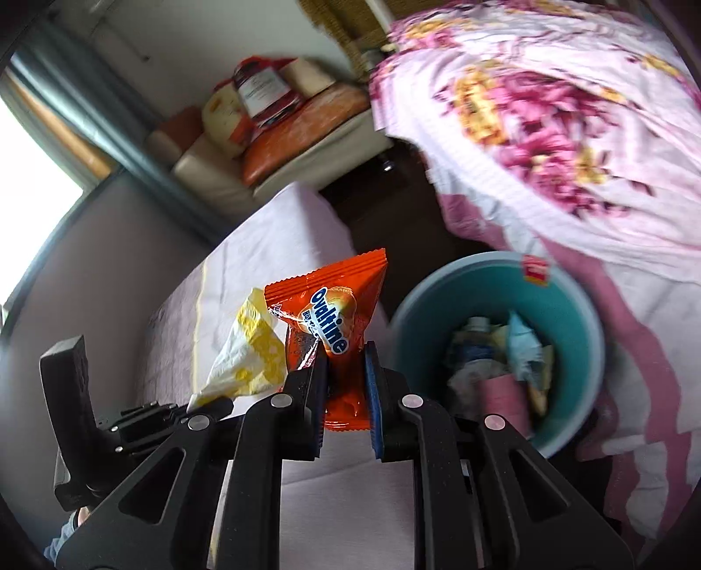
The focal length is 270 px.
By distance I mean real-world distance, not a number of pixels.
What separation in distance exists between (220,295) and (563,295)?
488 mm

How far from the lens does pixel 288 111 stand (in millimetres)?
1096

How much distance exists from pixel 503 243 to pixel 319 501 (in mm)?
521

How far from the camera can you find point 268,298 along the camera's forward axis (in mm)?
128

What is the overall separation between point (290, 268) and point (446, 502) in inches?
13.24

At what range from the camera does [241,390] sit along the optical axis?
19.0cm

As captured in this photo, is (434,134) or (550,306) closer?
(550,306)

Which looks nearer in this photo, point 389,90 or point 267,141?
point 389,90

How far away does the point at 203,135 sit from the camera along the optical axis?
43.85 inches

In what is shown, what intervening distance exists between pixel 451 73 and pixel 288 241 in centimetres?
37.0

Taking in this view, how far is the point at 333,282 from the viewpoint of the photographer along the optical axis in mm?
120

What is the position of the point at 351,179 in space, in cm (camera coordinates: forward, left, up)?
(135.7, -2.6, 55.1)

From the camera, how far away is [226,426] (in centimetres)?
7.0

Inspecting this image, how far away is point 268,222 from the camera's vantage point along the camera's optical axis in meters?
0.461

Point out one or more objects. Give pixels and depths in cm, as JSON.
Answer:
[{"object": "orange Ovaltine wrapper", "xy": [333, 315], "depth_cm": 10.7}, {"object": "teal bin", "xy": [569, 307], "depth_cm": 21.1}]

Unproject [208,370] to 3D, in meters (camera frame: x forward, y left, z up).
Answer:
(0.339, 0.198, -0.126)

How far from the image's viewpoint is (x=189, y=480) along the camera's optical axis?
0.041 metres

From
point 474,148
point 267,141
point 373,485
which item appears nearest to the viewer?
point 373,485
